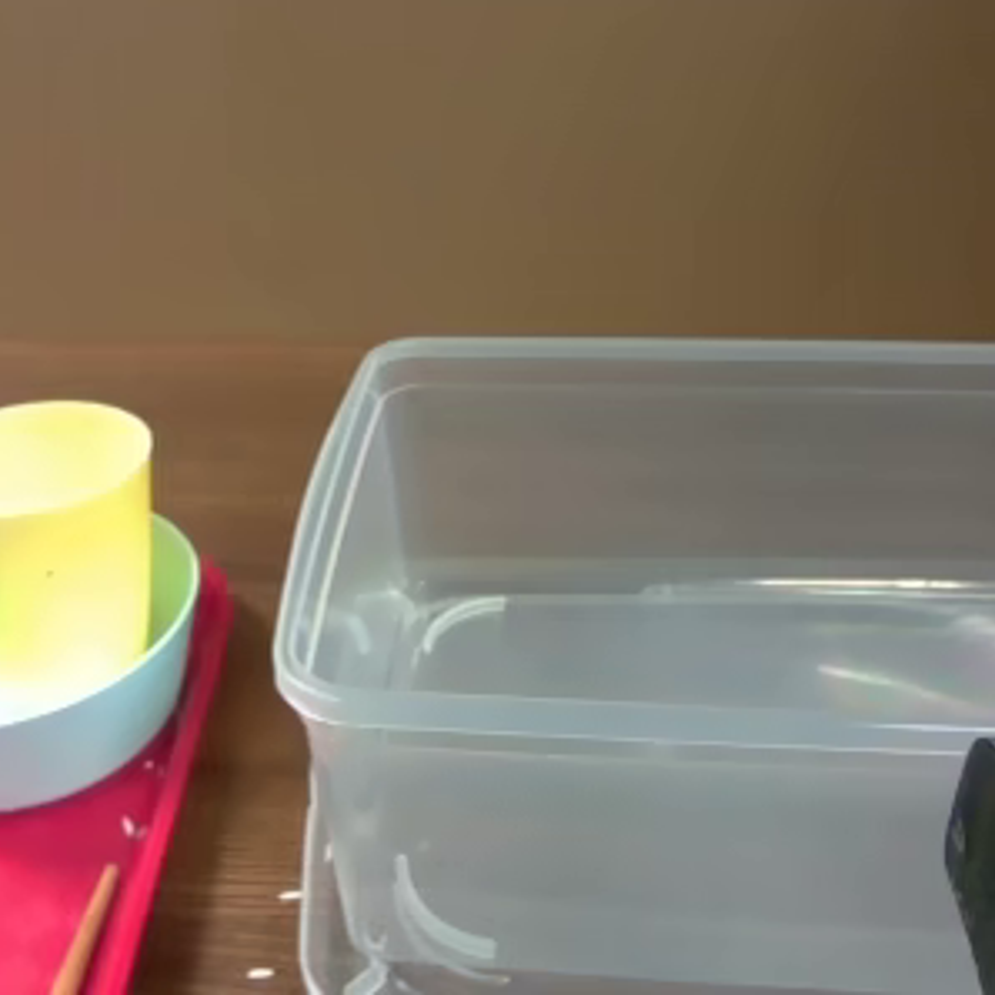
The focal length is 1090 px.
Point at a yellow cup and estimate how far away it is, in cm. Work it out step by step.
Position in the image: (21, 479)
Edge pixels: (19, 685), (24, 405)
Apparent size = √((24 − 19)² + (685 − 405)²) = 280 px
Actual size ≈ 9.0 cm
Depth = focal length × actual size / apparent size = 1090 × 9.0 / 280 = 35.0 cm
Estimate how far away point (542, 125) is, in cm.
56.8
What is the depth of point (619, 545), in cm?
41.4
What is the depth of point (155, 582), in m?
0.364
